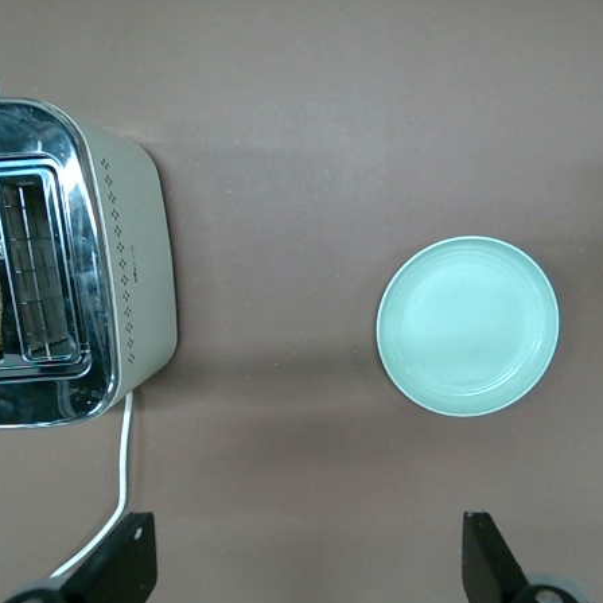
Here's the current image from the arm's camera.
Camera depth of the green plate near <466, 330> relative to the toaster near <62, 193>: farther.
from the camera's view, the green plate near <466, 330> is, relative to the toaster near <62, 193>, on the right.
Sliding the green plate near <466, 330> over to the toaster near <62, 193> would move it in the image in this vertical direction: up.
